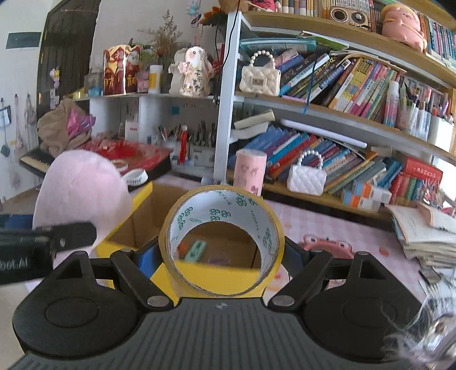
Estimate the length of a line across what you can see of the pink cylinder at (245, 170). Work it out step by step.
True span ≈ 8.4 cm
Edges: (234, 169), (264, 174)
Span in the image = √((264 - 234)² + (174 - 169)²) = 30 px
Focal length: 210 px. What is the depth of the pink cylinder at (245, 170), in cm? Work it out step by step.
Distance = focal length × true span / span in the image = 210 × 8.4 / 30 = 58.8 cm
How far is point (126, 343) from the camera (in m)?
0.037
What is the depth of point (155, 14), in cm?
84.6
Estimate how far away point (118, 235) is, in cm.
31.5
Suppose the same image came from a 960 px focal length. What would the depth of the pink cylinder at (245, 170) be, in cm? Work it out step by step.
Distance = focal length × true span / span in the image = 960 × 8.4 / 30 = 268.8 cm
